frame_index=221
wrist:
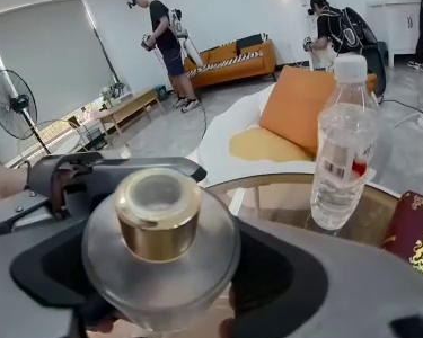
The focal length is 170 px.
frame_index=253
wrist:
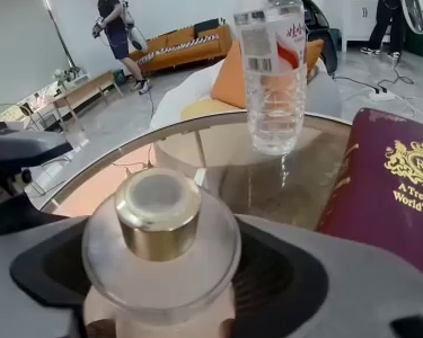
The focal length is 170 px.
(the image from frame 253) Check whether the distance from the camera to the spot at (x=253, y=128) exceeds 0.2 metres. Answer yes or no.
yes
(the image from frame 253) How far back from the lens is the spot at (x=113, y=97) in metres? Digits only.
2.36
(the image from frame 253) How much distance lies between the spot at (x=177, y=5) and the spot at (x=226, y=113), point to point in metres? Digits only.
3.26
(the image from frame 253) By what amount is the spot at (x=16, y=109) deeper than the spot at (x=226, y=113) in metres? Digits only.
0.94
